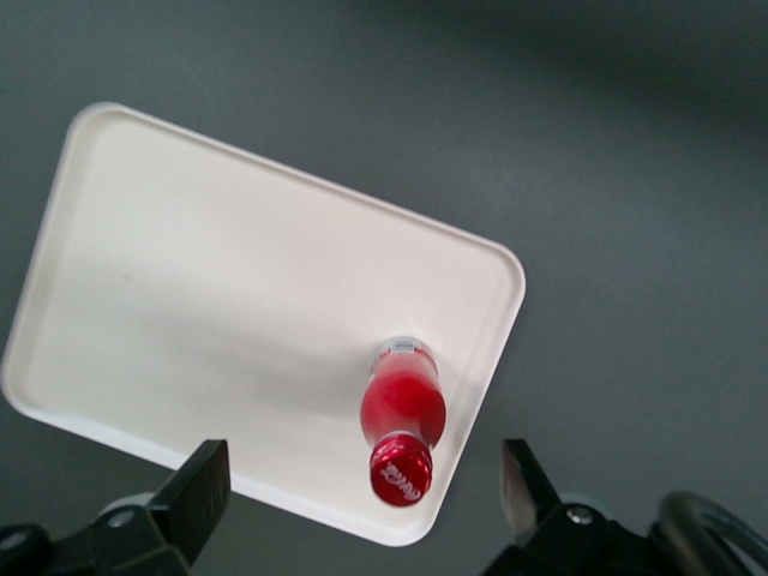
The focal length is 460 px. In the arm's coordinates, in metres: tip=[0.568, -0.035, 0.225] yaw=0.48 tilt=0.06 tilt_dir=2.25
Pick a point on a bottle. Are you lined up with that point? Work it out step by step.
Bottle: pixel (403, 420)
Going straight down, the gripper lands at: (382, 335)
Offset right in the image: about 0.015 m
Offset up in the image: about -0.018 m
Image right, in the arm's axes = (cos(yaw), sin(yaw)) = (cos(0.48), sin(0.48)) = (0.887, 0.462)
Image up, in the arm's axes = (-sin(yaw), cos(yaw)) = (-0.462, 0.887)
Move = offset right * image right + offset up * image up = 0.015 * (0.887, 0.462) + (-0.018) * (-0.462, 0.887) = (0.022, -0.009) m
New position = tip + move = (0.568, -0.035) + (0.022, -0.009) = (0.590, -0.044) m
Distance to move = sqrt(0.022^2 + (-0.009)^2) = 0.024 m
Lined up (within 0.02 m)? 0.024 >= 0.02, so no
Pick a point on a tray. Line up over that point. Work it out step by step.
Tray: pixel (180, 312)
Going straight down, the gripper lands at: (382, 335)
Offset right in the image: about -0.162 m
Offset up in the image: about 0.020 m
Image right, in the arm's axes = (cos(yaw), sin(yaw)) = (cos(0.48), sin(0.48)) = (0.887, 0.462)
Image up, in the arm's axes = (-sin(yaw), cos(yaw)) = (-0.462, 0.887)
Move = offset right * image right + offset up * image up = -0.162 * (0.887, 0.462) + 0.020 * (-0.462, 0.887) = (-0.153, -0.057) m
New position = tip + move = (0.568, -0.035) + (-0.153, -0.057) = (0.415, -0.092) m
Distance to move = sqrt((-0.153)^2 + (-0.057)^2) = 0.163 m
Already lined up (within 0.02 m)? 0.163 >= 0.02, so no
